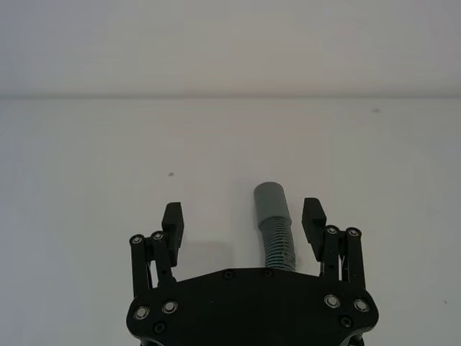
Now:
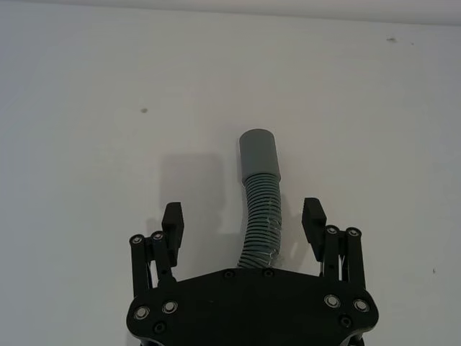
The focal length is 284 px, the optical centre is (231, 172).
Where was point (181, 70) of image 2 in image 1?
[202, 141]
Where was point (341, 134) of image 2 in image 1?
[342, 186]
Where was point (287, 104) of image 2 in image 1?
[293, 164]
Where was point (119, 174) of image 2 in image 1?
[151, 225]
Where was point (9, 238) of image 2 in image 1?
[53, 282]
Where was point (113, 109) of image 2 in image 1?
[147, 173]
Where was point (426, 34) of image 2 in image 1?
[404, 106]
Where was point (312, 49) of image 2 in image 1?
[310, 121]
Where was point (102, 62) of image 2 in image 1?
[138, 138]
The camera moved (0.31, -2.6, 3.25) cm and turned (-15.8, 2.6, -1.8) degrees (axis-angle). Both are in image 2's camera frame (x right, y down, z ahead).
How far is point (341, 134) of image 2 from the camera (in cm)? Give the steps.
In image 1: (342, 186)
Lens distortion: small
Corrected for the turn = (342, 186) rotated by (15.8, -2.6, 1.8) degrees = (330, 110)
Disparity in y = 110 − 134 = -24 px
Pixels from centre = 110 − 172 = -62 px
Depth = (focal length × move down − pixels from centre × move ahead) ÷ disparity = (284 × (-2.6) − (-62) × 3.25) ÷ (-24) = (-738.4 − (-201.5)) ÷ (-24) = -536.9 ÷ (-24) = 22.4 cm
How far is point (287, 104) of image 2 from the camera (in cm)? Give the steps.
In image 1: (293, 164)
Lens distortion: small
Corrected for the turn = (293, 164) rotated by (15.8, -2.6, 1.8) degrees = (284, 85)
Disparity in y = 85 − 104 = -19 px
Pixels from centre = 85 − 172 = -87 px
Depth = (focal length × move down − pixels from centre × move ahead) ÷ disparity = (284 × (-2.6) − (-87) × 3.25) ÷ (-19) = (-738.4 − (-282.75)) ÷ (-19) = -455.65 ÷ (-19) = 24.0 cm
